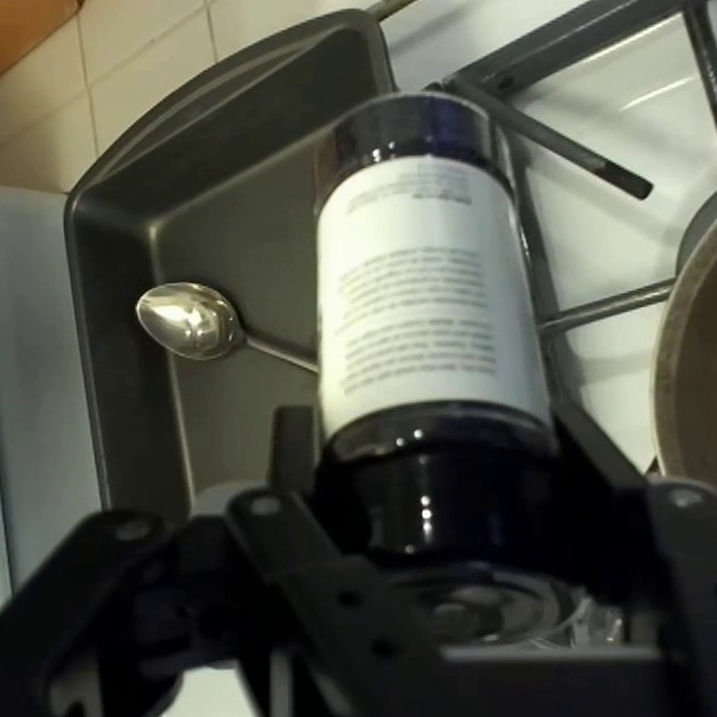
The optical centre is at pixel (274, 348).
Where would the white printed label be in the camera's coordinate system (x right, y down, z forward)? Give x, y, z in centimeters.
(2.6, -0.9, 15.3)
